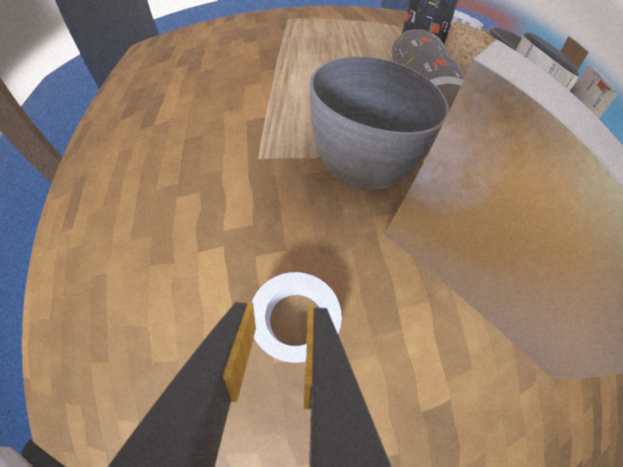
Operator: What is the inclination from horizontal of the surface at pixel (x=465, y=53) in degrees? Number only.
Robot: 89
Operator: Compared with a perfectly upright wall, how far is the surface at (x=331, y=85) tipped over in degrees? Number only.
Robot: 3
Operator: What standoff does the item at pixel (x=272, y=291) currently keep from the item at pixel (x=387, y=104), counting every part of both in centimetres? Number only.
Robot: 7.1
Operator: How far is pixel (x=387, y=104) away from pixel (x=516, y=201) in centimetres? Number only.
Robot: 15.1
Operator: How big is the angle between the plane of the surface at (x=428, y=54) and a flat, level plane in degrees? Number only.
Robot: 25
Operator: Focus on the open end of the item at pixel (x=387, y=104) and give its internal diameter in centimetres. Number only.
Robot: 8.8
